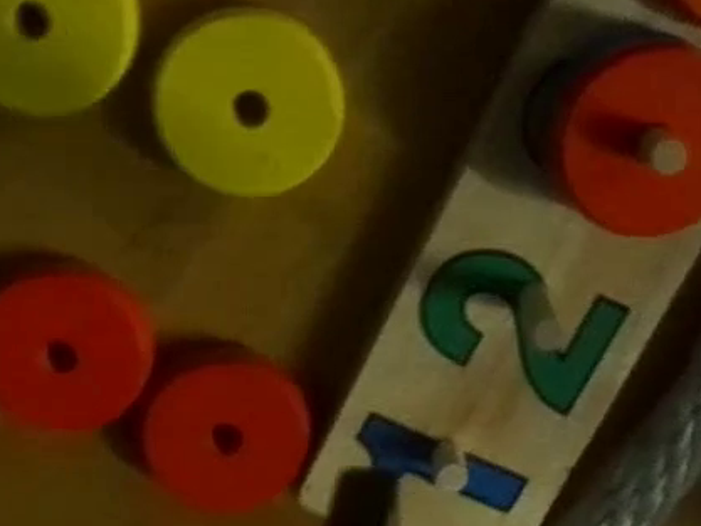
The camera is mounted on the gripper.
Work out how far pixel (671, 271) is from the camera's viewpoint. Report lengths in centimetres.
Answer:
25.5 centimeters
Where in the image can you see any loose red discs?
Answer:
(59, 318)
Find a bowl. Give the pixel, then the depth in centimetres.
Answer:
No bowl in view
